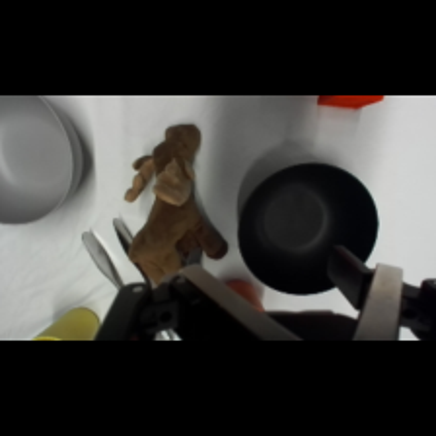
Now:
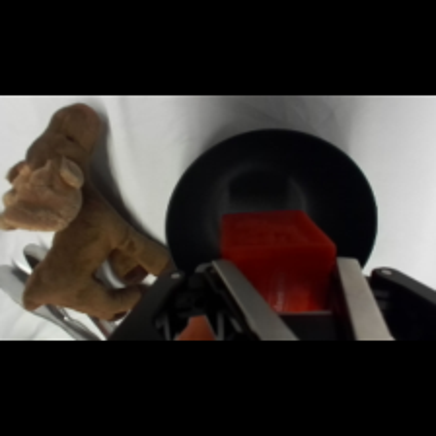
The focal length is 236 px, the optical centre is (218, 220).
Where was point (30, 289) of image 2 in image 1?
[136, 245]
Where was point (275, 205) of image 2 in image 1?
[306, 215]
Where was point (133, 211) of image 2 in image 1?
[201, 204]
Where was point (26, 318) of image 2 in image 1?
[84, 282]
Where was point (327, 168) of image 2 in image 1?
[349, 194]
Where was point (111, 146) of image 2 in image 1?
[199, 156]
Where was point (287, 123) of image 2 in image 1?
[323, 161]
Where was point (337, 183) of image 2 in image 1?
[353, 205]
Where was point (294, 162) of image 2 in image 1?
[325, 187]
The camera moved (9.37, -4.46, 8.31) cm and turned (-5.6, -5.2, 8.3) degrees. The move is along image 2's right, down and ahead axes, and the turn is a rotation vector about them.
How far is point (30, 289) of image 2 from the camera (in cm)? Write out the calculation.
Same point in image 1: (136, 245)
Lens distortion: small
Without the rotation = (136, 245) rotated by (5.6, 5.2, -8.3) degrees = (162, 231)
Shift in x = 162 - 30 = 132 px
Pixels from centre = 162 - 218 = -56 px
Depth = (focal length * move right - pixels from centre * move ahead) / shift = (236 * 9.37 - (-56) * 8.31) / 132 = (2211.32 - (-465.36)) / 132 = 2676.68 / 132 = 20.3 cm
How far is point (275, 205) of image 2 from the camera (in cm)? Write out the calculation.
Same point in image 1: (306, 215)
Lens distortion: small
Without the rotation = (306, 215) rotated by (5.6, 5.2, -8.3) degrees = (329, 176)
Shift in x = 329 - 275 = 54 px
Pixels from centre = 329 - 218 = 111 px
Depth = (focal length * move right - pixels from centre * move ahead) / shift = (236 * 9.37 - 111 * 8.31) / 54 = (2211.32 - 922.41) / 54 = 1288.91 / 54 = 23.9 cm
